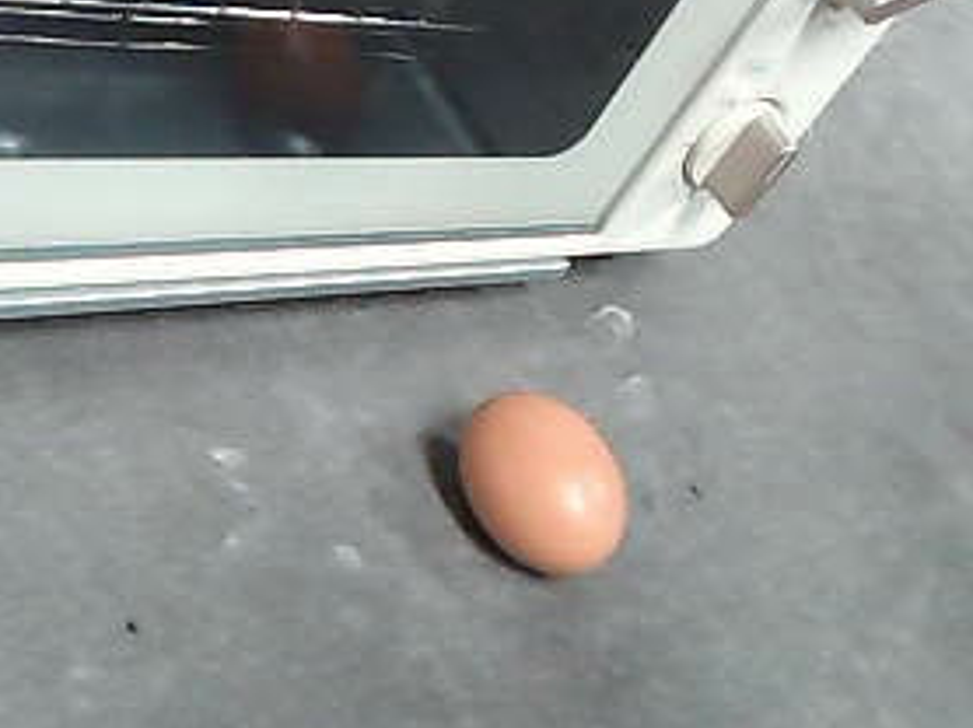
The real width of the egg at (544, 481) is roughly forty-seven millimetres.
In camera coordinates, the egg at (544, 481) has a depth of four hundred sixty millimetres.
